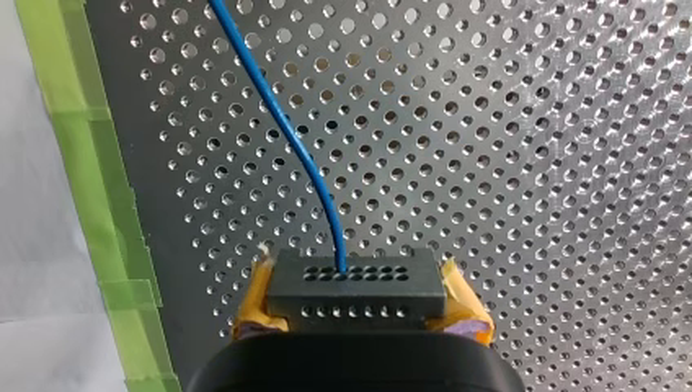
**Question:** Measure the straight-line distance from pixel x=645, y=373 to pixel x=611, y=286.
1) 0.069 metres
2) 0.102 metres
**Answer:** 2) 0.102 metres

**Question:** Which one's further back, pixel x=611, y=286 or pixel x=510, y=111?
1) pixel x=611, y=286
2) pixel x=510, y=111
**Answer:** 1) pixel x=611, y=286

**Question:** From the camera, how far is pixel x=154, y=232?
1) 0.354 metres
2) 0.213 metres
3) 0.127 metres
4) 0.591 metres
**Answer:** 1) 0.354 metres

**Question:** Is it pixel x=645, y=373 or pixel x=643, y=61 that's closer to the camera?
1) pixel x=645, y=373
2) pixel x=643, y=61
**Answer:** 2) pixel x=643, y=61

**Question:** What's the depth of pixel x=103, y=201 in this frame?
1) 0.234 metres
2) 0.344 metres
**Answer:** 2) 0.344 metres

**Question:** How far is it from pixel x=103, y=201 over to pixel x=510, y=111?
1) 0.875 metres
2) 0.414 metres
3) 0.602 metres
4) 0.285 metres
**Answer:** 4) 0.285 metres

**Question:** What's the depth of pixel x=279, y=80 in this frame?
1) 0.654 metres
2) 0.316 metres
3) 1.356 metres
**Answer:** 2) 0.316 metres

